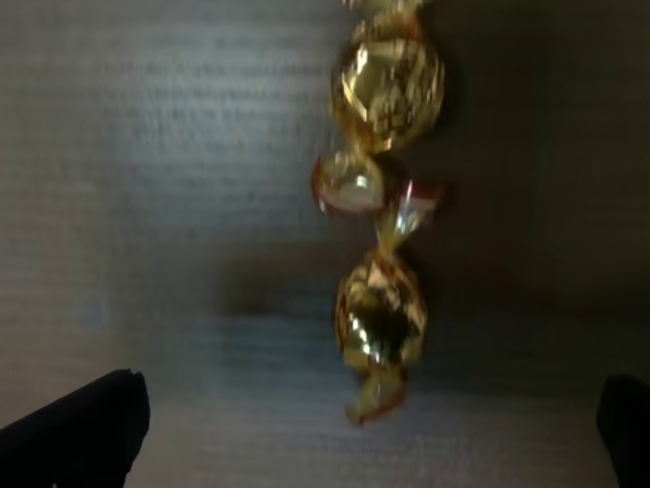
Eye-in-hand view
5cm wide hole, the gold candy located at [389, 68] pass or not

yes

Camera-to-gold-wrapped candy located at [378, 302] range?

Looks like 10.4cm.

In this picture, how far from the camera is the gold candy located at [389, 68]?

The gold candy located at [389, 68] sits about 9.2cm away.

